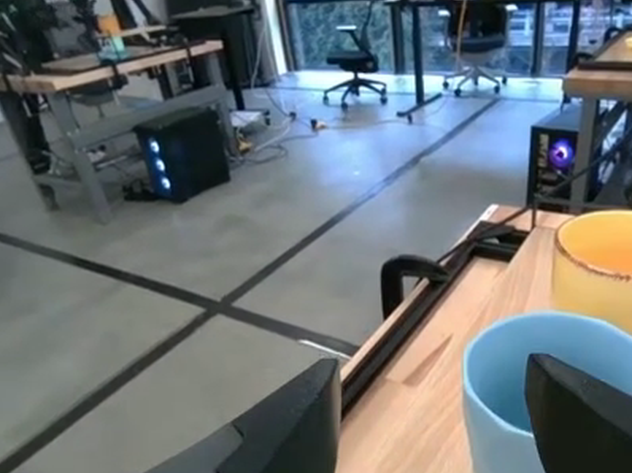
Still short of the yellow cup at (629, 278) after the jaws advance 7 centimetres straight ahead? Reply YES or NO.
YES
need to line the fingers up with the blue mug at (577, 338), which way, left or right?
right
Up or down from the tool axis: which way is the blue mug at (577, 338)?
down
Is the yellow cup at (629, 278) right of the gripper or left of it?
right
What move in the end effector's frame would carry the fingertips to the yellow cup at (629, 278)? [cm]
right by 12.2, then down by 3.3, then forward by 16.5
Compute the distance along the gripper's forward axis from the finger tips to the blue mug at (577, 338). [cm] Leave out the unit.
13.8
